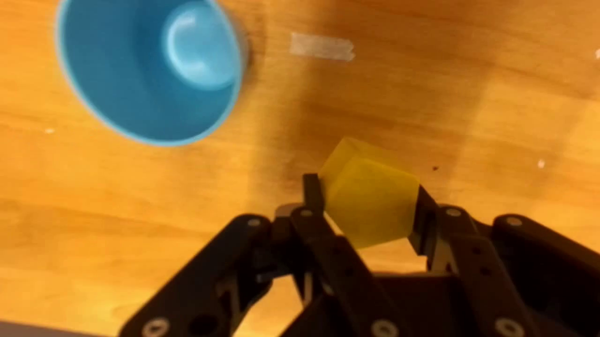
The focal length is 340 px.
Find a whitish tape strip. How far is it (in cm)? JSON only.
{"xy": [322, 47], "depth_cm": 22.7}
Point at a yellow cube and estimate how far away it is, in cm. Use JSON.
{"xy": [375, 201], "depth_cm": 14.2}
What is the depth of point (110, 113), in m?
0.17
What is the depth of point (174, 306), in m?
0.08
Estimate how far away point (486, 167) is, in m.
0.25
